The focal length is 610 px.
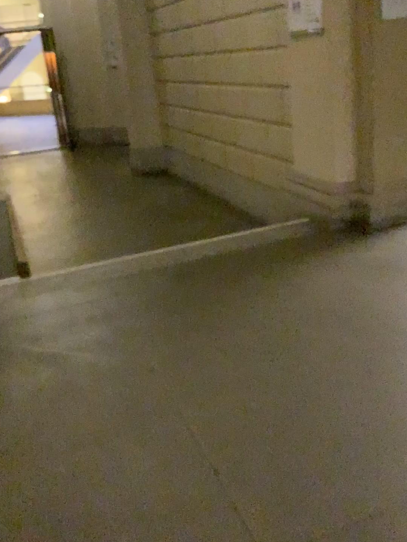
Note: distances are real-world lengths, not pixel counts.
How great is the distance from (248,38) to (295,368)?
3.40 m

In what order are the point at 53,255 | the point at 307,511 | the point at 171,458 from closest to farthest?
the point at 307,511 → the point at 171,458 → the point at 53,255

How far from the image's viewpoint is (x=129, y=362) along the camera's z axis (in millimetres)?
2411

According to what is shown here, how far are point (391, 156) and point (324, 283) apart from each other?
1166mm

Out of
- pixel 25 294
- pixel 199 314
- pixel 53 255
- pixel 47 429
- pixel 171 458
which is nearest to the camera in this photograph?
pixel 171 458

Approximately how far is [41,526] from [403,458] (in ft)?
3.26

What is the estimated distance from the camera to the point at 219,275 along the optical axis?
318cm

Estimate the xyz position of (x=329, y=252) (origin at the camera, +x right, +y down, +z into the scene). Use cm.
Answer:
(70, -10, 333)

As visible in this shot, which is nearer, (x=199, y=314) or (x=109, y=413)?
(x=109, y=413)

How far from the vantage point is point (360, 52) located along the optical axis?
347 centimetres

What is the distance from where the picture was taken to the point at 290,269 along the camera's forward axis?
3153 mm

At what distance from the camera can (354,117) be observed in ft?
11.8

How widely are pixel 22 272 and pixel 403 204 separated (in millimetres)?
2398

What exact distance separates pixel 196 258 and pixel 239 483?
187cm

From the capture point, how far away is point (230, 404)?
2062 millimetres

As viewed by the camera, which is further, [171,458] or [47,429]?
[47,429]

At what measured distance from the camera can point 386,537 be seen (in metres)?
1.48

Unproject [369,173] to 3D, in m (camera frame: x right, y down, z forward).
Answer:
(1.01, -0.59, 3.65)

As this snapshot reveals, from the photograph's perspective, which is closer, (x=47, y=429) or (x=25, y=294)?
(x=47, y=429)

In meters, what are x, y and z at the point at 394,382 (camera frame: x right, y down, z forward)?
(0.65, 0.38, 2.08)

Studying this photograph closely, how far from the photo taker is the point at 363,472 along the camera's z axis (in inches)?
66.5

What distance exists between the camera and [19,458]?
1917 millimetres

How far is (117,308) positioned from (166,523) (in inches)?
56.2
